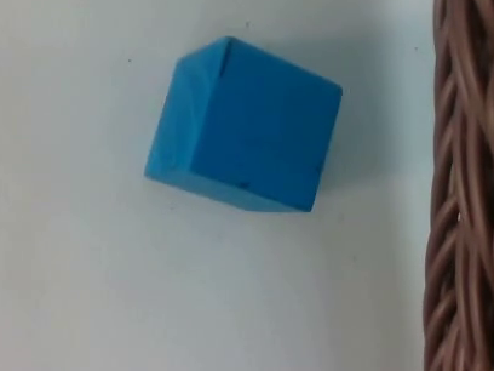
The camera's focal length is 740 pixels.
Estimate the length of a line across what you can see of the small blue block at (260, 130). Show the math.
Real span ≈ 6.6 cm
Edge pixels: (166, 101), (326, 150)
Apparent span = √((326 - 166)² + (150 - 101)²) = 167 px
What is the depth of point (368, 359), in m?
0.340
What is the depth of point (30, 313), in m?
0.270
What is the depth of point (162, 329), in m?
0.294
